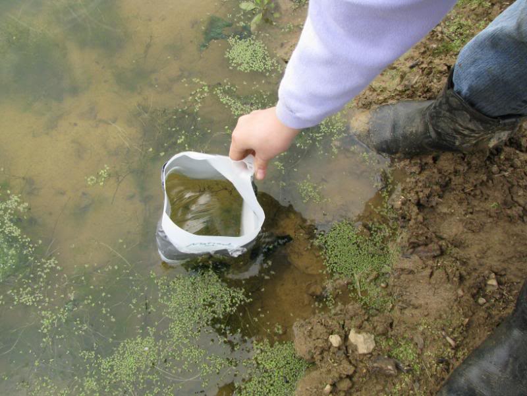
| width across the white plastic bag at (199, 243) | 180 mm |
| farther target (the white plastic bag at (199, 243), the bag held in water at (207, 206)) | the bag held in water |
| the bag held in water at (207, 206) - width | 186 mm |
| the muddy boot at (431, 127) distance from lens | 1034 mm |
